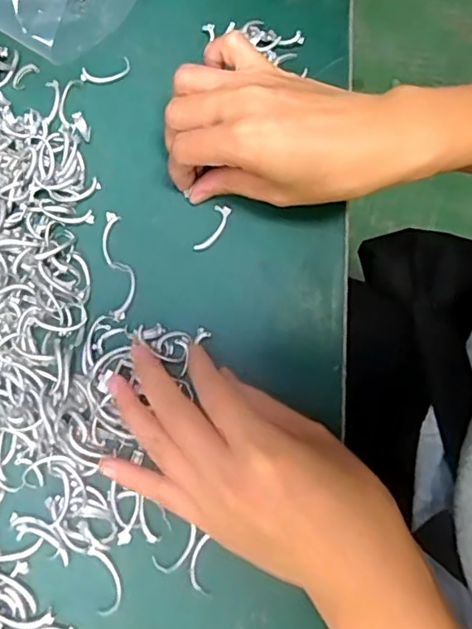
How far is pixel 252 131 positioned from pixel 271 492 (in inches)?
6.14

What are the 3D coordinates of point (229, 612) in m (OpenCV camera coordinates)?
(-0.005, 0.142, 0.307)

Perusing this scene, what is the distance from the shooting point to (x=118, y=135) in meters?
0.328

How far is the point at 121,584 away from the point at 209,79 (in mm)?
256

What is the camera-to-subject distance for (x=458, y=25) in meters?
1.135

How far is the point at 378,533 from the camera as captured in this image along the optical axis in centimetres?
26.2

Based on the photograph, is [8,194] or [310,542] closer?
[310,542]

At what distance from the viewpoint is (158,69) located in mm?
334

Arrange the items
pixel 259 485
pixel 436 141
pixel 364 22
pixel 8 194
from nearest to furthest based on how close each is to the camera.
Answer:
pixel 259 485
pixel 436 141
pixel 8 194
pixel 364 22

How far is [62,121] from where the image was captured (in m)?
0.327

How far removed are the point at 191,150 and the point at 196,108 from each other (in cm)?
2.4

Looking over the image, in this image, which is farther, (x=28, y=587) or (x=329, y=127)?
(x=28, y=587)

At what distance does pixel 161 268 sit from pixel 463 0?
1.149 meters

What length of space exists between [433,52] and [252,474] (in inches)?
44.02

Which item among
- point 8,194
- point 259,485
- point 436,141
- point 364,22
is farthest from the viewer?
point 364,22

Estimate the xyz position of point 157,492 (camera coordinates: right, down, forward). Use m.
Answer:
(-0.038, 0.081, 0.281)

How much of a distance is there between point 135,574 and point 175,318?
12.8cm

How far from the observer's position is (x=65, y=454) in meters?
0.304

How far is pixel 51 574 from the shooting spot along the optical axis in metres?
0.302

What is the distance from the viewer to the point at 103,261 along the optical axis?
321mm

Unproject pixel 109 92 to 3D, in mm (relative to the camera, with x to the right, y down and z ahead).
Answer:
(-77, -135, 330)

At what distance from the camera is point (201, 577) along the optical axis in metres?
0.307

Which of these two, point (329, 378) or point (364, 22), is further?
point (364, 22)
